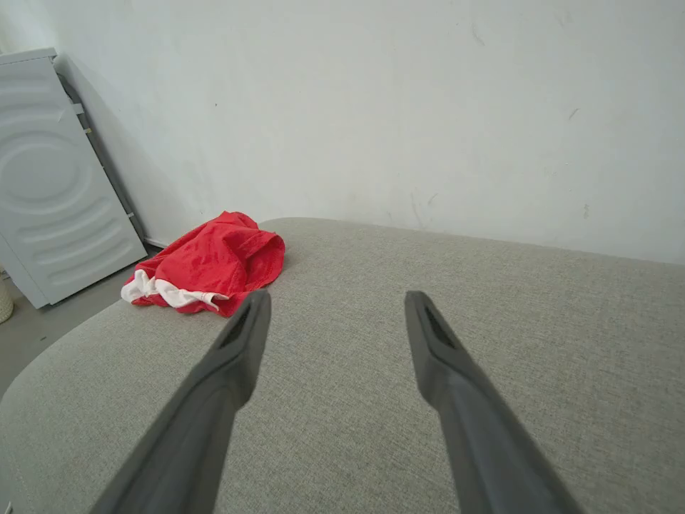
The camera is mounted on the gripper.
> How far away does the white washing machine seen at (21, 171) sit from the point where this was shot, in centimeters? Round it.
It's about 127 centimeters away.
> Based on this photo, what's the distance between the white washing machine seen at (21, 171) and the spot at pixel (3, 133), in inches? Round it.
They're about 6 inches apart.
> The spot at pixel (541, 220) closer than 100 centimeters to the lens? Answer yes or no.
Yes
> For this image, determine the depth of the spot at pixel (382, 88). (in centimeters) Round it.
Around 56 centimeters.
